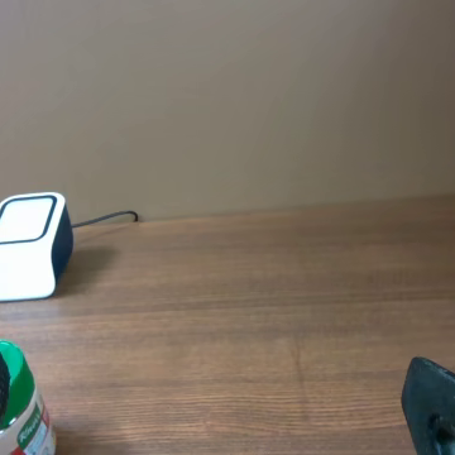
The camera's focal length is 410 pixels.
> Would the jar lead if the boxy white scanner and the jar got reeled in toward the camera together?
Yes.
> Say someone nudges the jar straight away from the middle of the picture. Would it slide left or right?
Left.
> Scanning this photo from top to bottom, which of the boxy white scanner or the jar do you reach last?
The jar.
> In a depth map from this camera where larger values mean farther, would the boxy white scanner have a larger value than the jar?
Yes.
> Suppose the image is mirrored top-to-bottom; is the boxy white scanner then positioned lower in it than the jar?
Yes.
